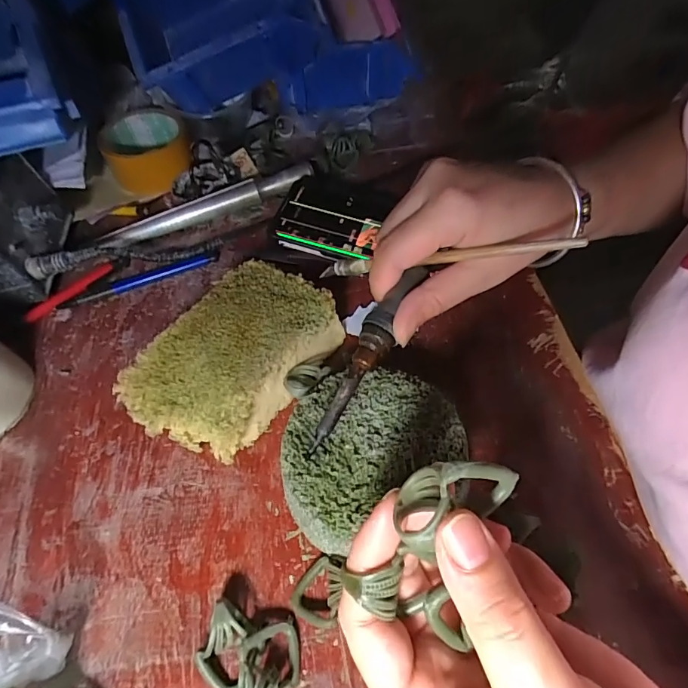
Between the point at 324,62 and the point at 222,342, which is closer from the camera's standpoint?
the point at 222,342

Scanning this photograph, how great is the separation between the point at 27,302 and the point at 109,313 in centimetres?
6.5

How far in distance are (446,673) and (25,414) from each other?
1.058 feet

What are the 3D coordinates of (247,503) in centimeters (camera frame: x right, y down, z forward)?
(-5.9, 9.8, 26.6)

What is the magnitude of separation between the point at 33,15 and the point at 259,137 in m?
0.215

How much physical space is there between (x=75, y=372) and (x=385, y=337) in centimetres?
25.2

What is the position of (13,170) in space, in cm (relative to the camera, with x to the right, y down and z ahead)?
(-27.1, -14.3, 36.2)

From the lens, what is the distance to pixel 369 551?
0.152 meters

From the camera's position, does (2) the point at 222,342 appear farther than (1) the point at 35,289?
No

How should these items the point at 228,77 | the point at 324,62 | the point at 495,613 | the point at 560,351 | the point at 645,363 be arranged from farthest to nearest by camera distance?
the point at 324,62, the point at 228,77, the point at 560,351, the point at 645,363, the point at 495,613

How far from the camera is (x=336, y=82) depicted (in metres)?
0.511

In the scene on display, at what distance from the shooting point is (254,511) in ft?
0.859

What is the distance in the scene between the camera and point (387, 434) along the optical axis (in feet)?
0.774

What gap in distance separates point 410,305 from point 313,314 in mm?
89

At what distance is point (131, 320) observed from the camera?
1.182 feet

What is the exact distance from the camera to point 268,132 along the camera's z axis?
0.480 metres

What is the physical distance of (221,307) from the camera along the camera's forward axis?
11.92 inches

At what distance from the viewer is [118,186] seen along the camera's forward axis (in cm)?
46.2

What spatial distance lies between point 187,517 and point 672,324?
0.281 meters

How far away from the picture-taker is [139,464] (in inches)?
11.31

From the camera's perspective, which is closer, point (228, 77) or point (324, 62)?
point (228, 77)

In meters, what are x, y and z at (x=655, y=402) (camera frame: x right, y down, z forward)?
(0.149, 0.028, 0.201)

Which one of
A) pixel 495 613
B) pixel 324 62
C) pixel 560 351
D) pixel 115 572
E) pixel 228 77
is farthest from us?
pixel 324 62
